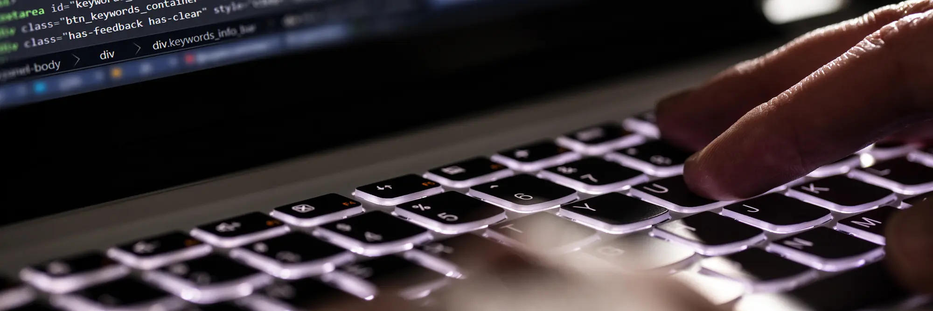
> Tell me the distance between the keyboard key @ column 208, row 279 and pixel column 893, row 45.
About 11.9 cm
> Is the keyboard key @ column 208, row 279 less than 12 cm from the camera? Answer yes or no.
No
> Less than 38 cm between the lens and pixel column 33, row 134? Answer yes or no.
Yes
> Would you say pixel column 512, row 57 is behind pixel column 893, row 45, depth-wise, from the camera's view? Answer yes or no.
Yes
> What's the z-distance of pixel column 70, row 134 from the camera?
About 21.5 cm
